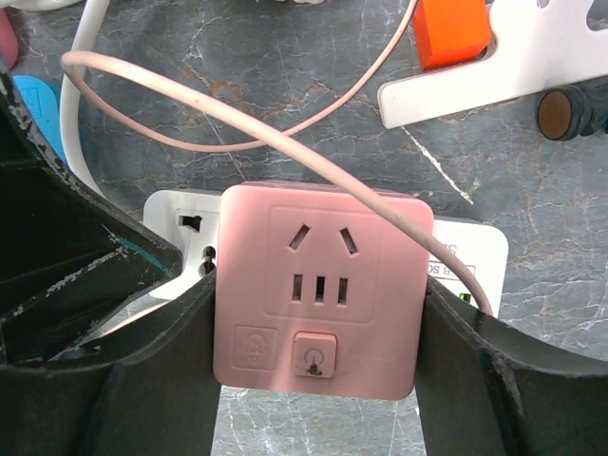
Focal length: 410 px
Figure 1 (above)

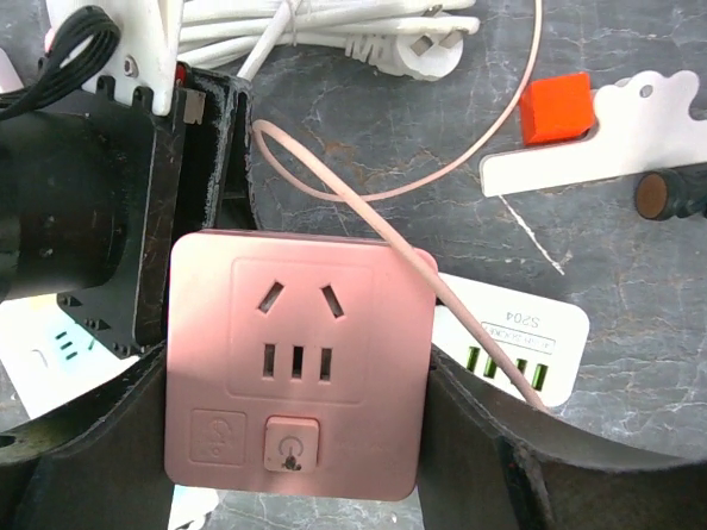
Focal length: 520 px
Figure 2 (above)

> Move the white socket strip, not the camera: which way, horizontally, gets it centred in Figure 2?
Left
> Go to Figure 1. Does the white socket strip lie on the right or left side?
Right
